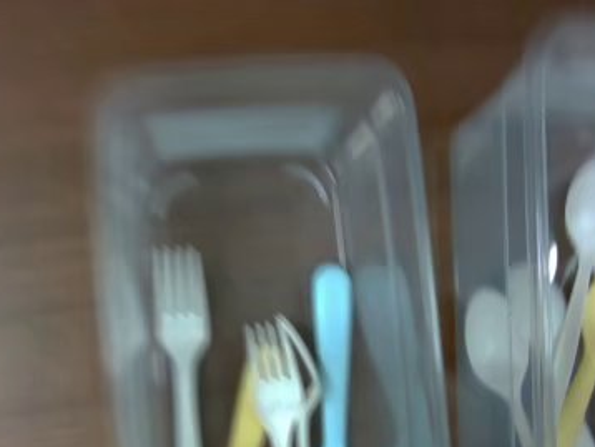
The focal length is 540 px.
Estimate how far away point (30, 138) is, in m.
0.32
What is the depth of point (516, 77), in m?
0.33
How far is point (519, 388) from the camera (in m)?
0.32
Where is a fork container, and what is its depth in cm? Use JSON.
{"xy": [263, 171], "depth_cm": 32.2}
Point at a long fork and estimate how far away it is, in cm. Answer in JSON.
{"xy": [181, 304], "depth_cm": 31.4}
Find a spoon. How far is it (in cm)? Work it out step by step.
Location: (499, 348)
Opposite edges: (476, 372), (526, 370)
Apparent size = √((526 − 476)² + (372 − 370)²) = 50 px
True size ≈ 3.1 cm
Depth = focal length × true size ÷ apparent size = 540 × 3.1 ÷ 50 = 33.5 cm
